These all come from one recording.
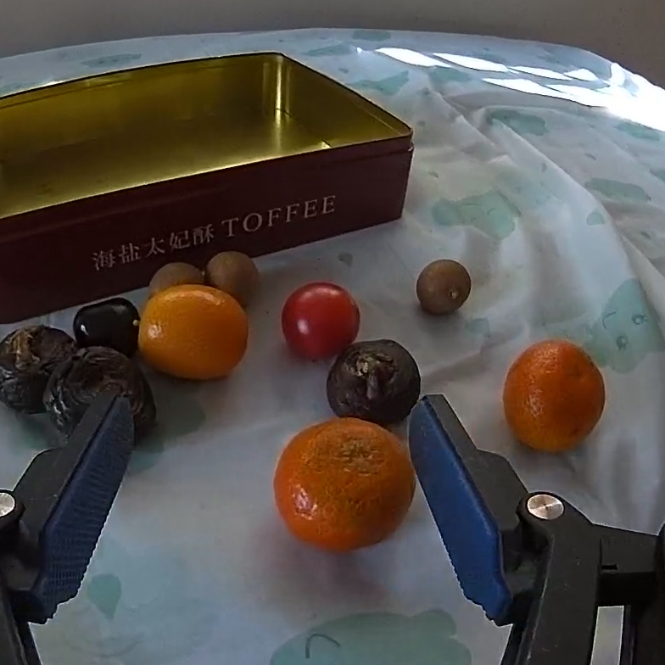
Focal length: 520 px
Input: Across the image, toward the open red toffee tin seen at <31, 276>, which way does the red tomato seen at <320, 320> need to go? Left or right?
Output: left
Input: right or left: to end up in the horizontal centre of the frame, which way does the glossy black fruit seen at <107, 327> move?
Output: right
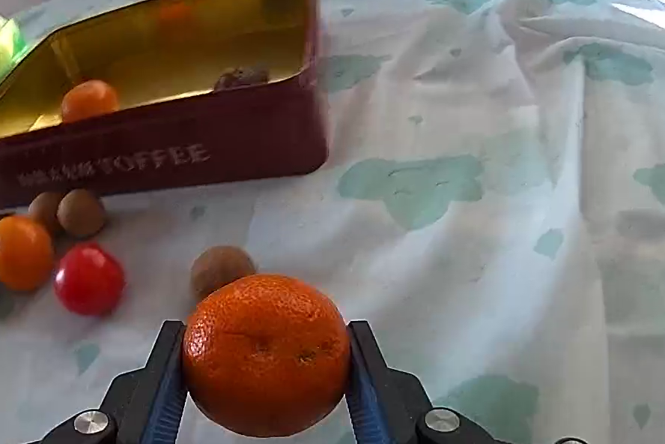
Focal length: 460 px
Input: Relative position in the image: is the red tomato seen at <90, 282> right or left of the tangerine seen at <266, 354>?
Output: left
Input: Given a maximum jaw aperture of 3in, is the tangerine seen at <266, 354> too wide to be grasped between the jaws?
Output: no
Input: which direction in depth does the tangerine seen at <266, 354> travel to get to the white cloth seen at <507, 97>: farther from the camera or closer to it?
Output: farther
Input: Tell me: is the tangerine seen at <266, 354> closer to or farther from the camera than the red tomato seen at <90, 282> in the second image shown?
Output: closer
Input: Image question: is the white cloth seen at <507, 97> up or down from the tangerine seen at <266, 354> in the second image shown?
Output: up
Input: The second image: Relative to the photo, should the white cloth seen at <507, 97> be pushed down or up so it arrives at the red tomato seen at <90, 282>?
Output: down
